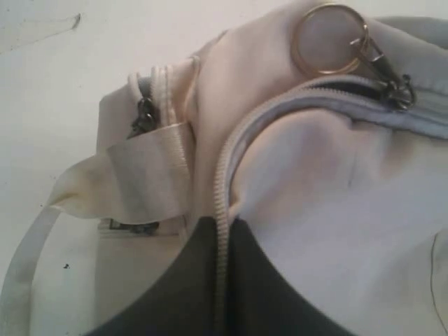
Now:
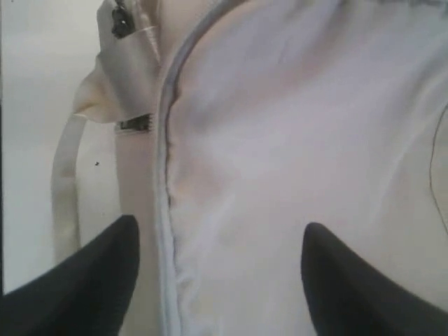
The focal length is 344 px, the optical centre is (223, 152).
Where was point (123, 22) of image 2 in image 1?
[148, 115]
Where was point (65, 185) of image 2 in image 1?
[22, 291]
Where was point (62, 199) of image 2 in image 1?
[15, 310]
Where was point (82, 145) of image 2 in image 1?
[51, 241]
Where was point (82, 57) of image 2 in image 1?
[66, 141]
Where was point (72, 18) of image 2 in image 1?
[60, 100]
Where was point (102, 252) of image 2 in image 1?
on the gripper
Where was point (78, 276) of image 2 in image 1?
on the gripper
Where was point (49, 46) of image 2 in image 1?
[29, 127]
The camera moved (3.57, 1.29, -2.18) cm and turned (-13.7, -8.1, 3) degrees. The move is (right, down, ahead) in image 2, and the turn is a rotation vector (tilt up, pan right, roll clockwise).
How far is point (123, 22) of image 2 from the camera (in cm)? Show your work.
Same point in image 1: (148, 115)
Lens distortion: small
Corrected for the turn = (148, 115) rotated by (13.7, 8.1, -3) degrees = (191, 33)
Parallax in x = 191 - 123 = 68 px
Pixels from centre = 191 - 223 = -32 px
Depth = (focal length * move right - pixels from centre * move ahead) / parallax = (344 * 3.57 - (-32) * (-2.18)) / 68 = (1228.08 - 69.76) / 68 = 1158.32 / 68 = 17.0 cm
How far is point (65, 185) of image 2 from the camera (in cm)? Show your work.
Same point in image 1: (22, 291)
Lens distortion: small
Corrected for the turn = (22, 291) rotated by (13.7, 8.1, -3) degrees = (97, 204)
Parallax in x = 97 - 65 = 32 px
Pixels from centre = 97 - 223 = -126 px
Depth = (focal length * move right - pixels from centre * move ahead) / parallax = (344 * 3.57 - (-126) * (-2.18)) / 32 = (1228.08 - 274.68) / 32 = 953.4 / 32 = 29.8 cm
